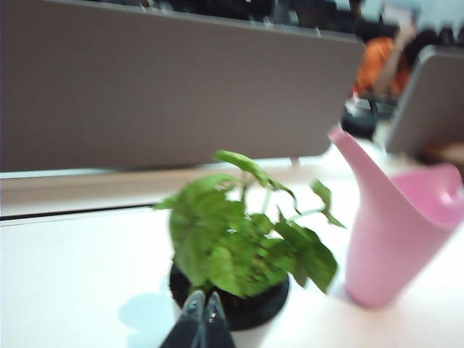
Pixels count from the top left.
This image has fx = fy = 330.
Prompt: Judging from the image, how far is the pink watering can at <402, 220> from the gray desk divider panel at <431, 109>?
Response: Approximately 71.1 cm.

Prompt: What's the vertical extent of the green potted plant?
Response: Its top is 26.9 cm up.

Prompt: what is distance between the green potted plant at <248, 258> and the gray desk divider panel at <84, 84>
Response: 49.0 cm or so.

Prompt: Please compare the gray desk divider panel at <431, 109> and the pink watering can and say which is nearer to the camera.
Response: I'd say the pink watering can.

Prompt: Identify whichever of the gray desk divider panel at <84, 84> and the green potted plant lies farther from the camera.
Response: The gray desk divider panel is farther.

